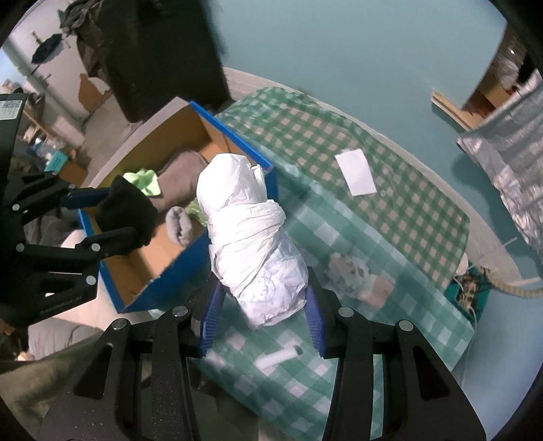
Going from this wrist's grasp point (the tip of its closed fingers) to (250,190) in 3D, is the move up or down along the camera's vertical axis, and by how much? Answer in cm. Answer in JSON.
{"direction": "up", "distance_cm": 5.2}

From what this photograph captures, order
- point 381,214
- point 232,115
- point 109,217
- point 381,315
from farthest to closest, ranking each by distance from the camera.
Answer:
1. point 232,115
2. point 381,214
3. point 381,315
4. point 109,217

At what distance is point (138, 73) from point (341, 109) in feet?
2.947

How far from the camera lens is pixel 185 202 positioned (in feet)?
1.265

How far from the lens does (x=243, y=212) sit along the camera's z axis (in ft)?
0.330

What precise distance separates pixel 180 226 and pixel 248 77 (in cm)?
97.6

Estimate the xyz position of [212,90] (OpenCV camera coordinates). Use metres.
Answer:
(-0.299, -0.758, 1.030)

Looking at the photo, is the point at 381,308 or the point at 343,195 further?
the point at 343,195

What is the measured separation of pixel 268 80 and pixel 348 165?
0.579 meters

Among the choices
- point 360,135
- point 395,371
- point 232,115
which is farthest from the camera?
point 232,115

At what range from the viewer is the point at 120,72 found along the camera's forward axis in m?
0.550

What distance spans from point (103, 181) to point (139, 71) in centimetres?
68.9

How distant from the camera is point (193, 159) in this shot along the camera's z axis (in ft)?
1.290

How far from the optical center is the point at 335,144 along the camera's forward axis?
78.5cm

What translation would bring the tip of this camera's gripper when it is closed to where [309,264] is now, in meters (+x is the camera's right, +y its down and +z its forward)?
(0.075, 0.037, 0.206)

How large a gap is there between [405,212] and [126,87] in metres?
1.352

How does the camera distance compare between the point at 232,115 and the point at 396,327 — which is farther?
the point at 232,115

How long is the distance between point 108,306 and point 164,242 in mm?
212

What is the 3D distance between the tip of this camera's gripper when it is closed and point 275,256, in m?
0.036

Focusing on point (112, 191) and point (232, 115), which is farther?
point (232, 115)

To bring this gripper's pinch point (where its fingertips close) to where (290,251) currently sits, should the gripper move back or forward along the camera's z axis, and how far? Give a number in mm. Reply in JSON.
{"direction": "back", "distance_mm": 25}

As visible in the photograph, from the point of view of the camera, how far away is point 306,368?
281 millimetres

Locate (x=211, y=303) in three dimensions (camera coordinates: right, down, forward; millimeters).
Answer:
(-22, 36, 83)

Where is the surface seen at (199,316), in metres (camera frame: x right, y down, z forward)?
(-0.025, 0.038, 0.073)

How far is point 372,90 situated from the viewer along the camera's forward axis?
1.878ft

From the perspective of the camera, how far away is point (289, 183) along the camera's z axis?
379 millimetres

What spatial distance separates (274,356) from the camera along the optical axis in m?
0.285
